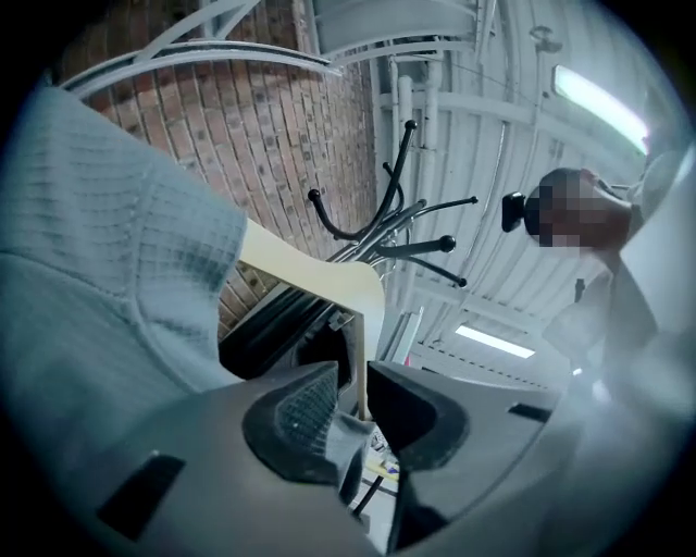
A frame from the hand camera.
### For this image, determine the depth of the point at (400, 288).
(A) 5069 millimeters
(B) 1280 millimeters
(C) 2025 millimeters
(D) 3204 millimeters
C

### Estimate depth: the point at (273, 153).
(A) 503 millimeters
(B) 918 millimeters
A

### In this image, which is closer: the point at (272, 202) or the point at (494, 203)?
(A) the point at (494, 203)
(B) the point at (272, 202)
B

### How far does the point at (483, 320) lie from the point of view of this shot?
(A) 1962 millimeters
(B) 3388 millimeters
A

### Straight-line distance, the point at (494, 203) to the point at (237, 201)?
(A) 15909 millimeters
(B) 1846 millimeters
(C) 3785 millimeters
(D) 7760 millimeters
B

### please estimate depth for the point at (237, 201)
(A) 712 millimeters
(B) 1085 millimeters
(C) 467 millimeters
(D) 1653 millimeters
C

